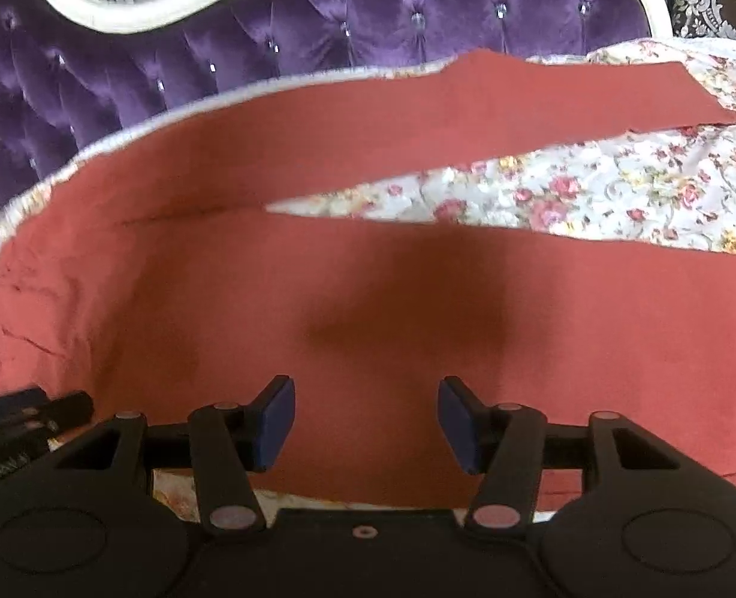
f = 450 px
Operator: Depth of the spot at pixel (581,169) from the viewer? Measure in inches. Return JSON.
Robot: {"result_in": 12.6}
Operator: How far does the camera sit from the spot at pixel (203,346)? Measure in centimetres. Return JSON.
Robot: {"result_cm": 30.2}
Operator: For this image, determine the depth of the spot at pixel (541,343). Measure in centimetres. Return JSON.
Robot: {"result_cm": 24.3}
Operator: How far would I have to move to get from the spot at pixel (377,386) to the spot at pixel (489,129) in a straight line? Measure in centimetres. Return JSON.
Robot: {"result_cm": 24.4}
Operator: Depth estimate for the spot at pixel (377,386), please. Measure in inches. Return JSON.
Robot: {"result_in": 10.0}
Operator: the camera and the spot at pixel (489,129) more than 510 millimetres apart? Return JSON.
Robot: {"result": false}
